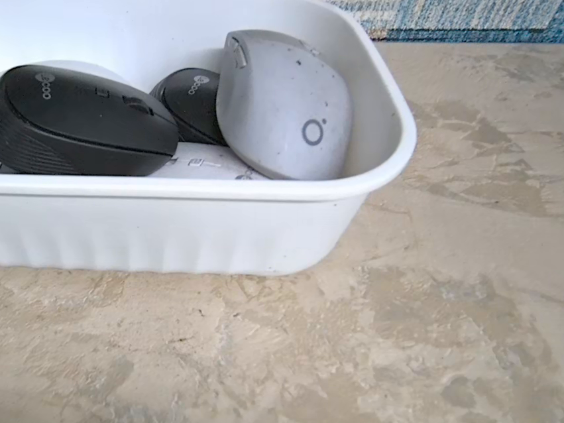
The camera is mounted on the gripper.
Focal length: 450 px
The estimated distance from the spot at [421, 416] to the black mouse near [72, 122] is 18 cm.
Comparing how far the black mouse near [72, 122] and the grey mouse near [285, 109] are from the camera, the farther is the grey mouse.
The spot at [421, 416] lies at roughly 20 cm from the camera.
